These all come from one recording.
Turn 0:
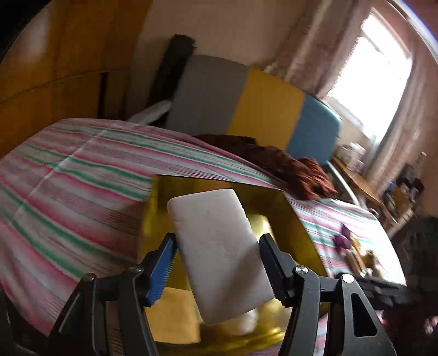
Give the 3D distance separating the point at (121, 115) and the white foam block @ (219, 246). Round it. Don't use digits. one hundred forty centimetres
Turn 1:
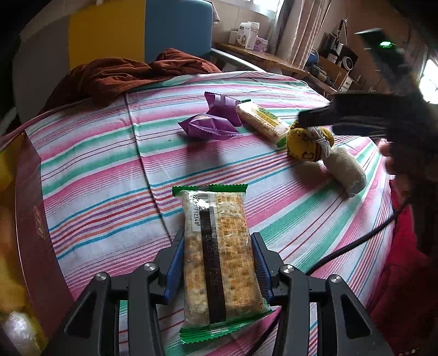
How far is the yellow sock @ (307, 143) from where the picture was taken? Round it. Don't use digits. eighteen centimetres
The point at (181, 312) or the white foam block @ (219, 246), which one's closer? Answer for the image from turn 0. the white foam block @ (219, 246)
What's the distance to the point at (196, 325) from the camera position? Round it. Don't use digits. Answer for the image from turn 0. fourteen centimetres
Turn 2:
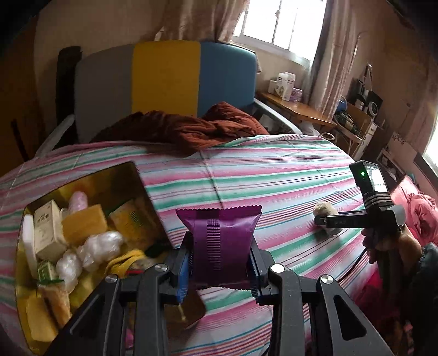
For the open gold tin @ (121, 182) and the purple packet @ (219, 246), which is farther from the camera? the open gold tin
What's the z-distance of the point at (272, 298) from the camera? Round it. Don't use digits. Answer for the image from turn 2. six centimetres
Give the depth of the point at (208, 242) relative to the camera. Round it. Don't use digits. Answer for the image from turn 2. nine centimetres
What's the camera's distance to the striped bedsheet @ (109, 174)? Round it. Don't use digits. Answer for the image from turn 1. fourteen centimetres
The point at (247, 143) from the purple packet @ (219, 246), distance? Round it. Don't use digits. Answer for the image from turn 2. forty-four centimetres
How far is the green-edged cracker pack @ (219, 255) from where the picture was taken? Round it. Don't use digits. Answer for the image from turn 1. ten centimetres
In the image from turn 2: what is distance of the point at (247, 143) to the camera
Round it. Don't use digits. forty-nine centimetres
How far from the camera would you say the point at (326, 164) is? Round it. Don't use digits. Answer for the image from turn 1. twenty centimetres
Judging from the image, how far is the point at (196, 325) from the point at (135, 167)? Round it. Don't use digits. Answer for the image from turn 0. thirty-three centimetres
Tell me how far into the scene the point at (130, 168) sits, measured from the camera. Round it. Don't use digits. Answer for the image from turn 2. twenty-eight centimetres
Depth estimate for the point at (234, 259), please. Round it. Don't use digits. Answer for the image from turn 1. ten centimetres
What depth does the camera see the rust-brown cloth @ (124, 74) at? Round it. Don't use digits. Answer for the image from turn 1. twenty-one centimetres
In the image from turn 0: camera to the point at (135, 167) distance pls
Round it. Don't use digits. thirty-five centimetres
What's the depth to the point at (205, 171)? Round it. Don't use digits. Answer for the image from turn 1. seventeen centimetres
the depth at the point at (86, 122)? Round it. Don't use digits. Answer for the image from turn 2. sixty-eight centimetres
